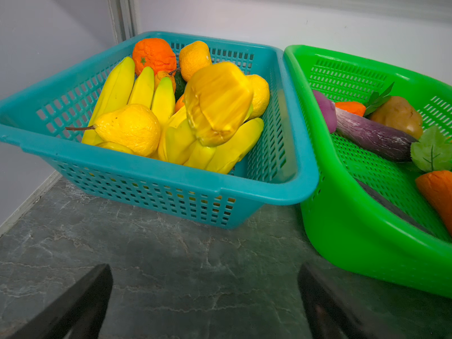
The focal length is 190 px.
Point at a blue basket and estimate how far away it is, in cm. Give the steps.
Location: (275, 175)
Endpoints: (1, 101), (311, 146)
Apparent size = √((311 − 1)² + (146 − 101)²) = 313 px
Real size ≈ 25.8 cm
Distance from the camera = focal length × real size / apparent size = 190 × 25.8 / 313 = 15.7 cm
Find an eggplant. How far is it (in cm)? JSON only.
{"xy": [377, 138], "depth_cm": 28.8}
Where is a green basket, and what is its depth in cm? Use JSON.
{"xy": [356, 233], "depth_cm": 13.2}
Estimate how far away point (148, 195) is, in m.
0.183
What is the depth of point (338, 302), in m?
0.069
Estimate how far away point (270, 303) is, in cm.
16.6
